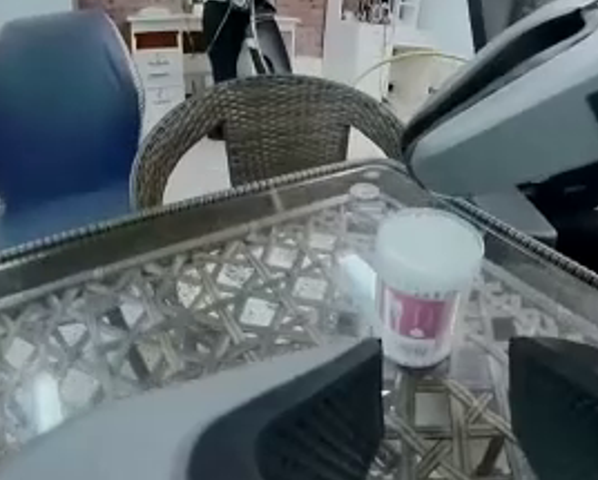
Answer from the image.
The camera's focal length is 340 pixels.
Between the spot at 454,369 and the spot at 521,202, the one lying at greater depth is the spot at 521,202.
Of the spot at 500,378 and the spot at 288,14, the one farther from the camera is the spot at 288,14.
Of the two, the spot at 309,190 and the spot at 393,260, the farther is the spot at 309,190.
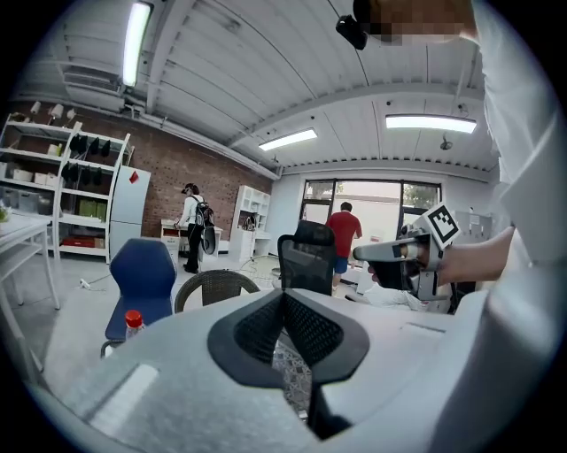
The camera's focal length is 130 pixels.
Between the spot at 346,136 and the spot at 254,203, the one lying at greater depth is the spot at 254,203.
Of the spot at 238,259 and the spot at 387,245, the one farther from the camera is the spot at 238,259.
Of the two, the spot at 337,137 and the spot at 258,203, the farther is the spot at 258,203.
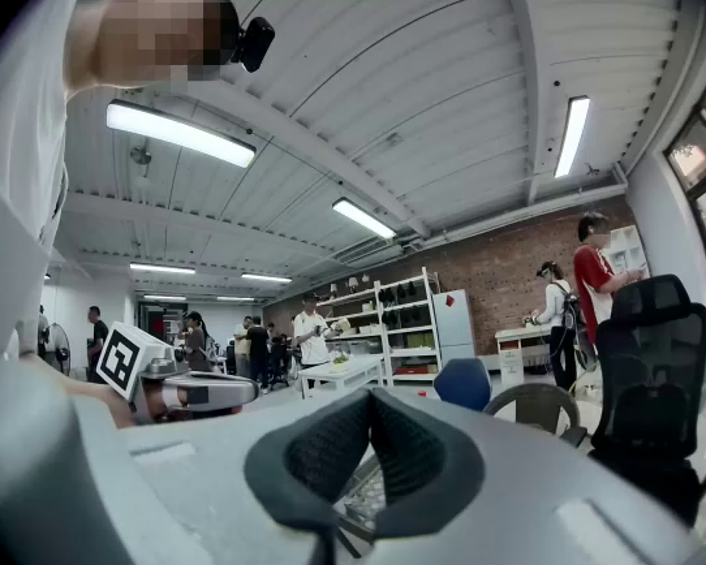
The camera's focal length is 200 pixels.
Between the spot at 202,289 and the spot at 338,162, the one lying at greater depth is the spot at 202,289.
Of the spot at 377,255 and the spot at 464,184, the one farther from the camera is the spot at 377,255.
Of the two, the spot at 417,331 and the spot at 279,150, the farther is the spot at 417,331.
